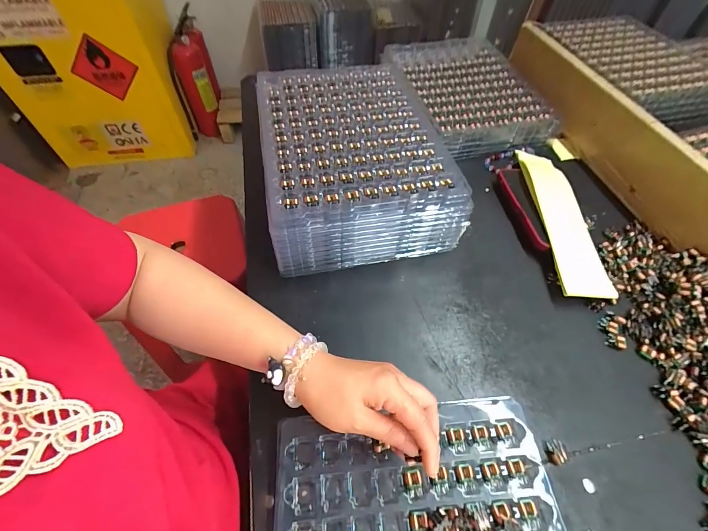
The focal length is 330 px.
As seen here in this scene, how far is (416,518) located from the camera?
0.912ft

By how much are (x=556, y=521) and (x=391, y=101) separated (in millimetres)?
529

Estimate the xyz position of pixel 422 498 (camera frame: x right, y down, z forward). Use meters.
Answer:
(0.059, 0.201, 0.282)

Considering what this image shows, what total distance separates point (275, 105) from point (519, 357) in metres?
0.472

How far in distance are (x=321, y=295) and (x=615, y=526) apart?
353mm

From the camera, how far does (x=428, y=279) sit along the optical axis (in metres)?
0.432

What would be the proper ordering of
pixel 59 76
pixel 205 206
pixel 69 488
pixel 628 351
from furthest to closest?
1. pixel 59 76
2. pixel 205 206
3. pixel 628 351
4. pixel 69 488

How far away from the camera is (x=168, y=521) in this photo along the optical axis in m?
0.211

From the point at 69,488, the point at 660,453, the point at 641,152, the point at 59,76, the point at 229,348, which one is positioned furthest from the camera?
the point at 59,76

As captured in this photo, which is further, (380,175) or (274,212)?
(380,175)

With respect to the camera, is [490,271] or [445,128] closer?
[490,271]

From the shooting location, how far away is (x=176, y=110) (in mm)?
1593

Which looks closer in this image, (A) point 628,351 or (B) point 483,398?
(B) point 483,398

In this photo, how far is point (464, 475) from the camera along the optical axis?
0.971ft

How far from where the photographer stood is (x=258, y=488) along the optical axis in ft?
0.962

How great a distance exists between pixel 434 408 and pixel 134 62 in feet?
5.903

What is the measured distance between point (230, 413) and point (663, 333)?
530mm

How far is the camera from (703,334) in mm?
360

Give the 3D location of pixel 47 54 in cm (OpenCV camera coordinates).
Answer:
(-119.8, -82.7, 127.9)

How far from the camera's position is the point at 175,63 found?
5.309ft

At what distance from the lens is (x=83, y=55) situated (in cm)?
131.2

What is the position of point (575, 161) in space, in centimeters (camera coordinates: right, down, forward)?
(39.7, -18.6, 58.5)

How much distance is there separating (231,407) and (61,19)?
165.6 centimetres
